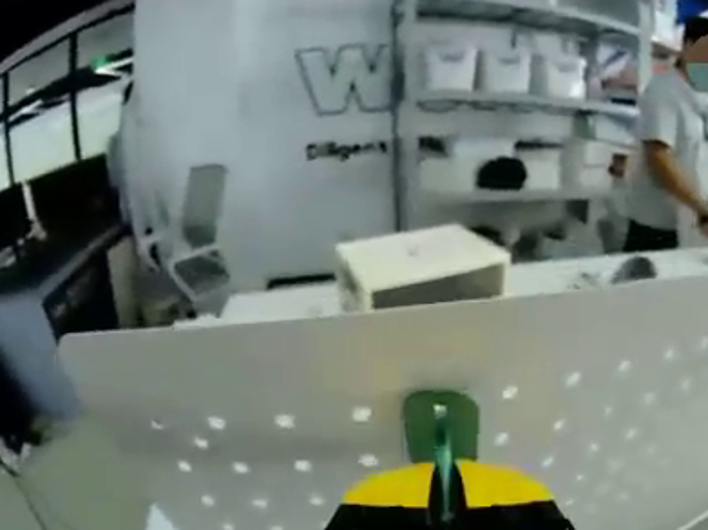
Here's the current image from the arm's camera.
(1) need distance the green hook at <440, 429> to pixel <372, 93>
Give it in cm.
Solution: 249.1 cm
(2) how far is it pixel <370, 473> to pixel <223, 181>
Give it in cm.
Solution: 183.6 cm
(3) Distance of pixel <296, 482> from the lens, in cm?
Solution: 13.9 cm
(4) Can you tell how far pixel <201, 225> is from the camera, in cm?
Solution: 192.7 cm
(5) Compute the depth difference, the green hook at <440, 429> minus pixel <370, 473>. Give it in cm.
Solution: -2.5 cm
